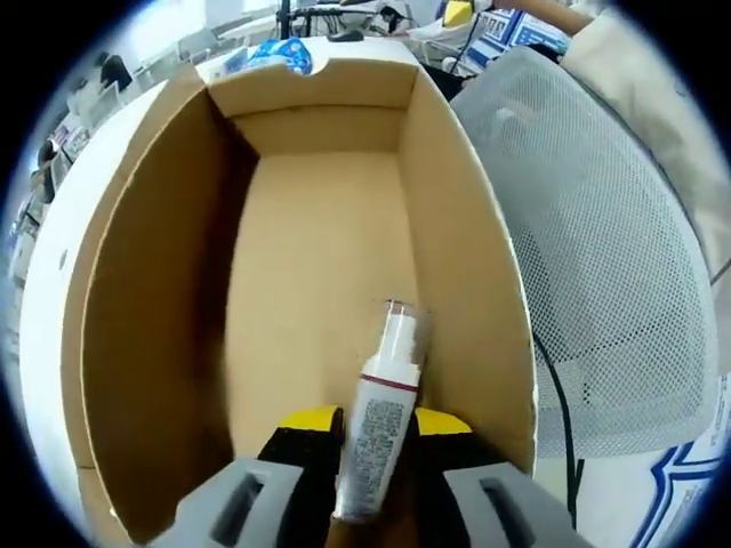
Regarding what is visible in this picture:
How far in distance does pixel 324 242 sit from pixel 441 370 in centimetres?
10.4

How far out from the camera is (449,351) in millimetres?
109

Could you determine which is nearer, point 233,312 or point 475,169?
point 475,169

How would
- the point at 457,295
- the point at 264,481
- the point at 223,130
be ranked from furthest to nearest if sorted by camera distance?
the point at 223,130, the point at 457,295, the point at 264,481

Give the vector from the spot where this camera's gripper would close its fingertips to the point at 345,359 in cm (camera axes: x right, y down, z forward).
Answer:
(-1.5, -1.6, 0.8)

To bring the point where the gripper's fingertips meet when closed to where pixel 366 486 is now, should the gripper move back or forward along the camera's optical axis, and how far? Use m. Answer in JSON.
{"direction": "back", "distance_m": 0.042}

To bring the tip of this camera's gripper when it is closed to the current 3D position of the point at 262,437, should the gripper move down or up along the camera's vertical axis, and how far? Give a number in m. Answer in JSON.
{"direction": "down", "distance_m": 0.031}

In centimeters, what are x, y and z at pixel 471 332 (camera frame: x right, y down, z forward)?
(3.8, 1.4, 9.0)

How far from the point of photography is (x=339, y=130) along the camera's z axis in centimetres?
15.7

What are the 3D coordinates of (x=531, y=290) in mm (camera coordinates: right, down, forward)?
(163, -8, 216)

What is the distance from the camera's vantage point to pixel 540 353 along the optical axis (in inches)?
7.79

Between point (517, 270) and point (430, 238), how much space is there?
7.1cm

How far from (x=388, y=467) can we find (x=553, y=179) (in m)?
0.28

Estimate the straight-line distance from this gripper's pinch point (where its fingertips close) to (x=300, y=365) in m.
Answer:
0.04

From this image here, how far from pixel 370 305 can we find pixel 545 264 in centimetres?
18.9

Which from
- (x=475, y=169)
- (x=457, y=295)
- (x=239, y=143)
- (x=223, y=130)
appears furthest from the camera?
(x=239, y=143)

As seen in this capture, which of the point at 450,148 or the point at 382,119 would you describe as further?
the point at 382,119

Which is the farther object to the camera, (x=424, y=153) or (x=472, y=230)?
(x=424, y=153)

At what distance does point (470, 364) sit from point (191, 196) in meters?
0.18

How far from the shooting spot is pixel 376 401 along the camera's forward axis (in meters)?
0.10

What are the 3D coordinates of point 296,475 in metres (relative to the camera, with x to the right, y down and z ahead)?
(-0.023, 0.051, 0.053)

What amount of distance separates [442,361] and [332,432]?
6.4 centimetres

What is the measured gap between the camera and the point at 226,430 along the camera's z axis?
10.8 cm

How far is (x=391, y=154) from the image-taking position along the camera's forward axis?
183 mm

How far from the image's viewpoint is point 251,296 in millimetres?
134

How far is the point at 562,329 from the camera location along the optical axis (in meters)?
0.18

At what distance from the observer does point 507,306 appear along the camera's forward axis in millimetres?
67
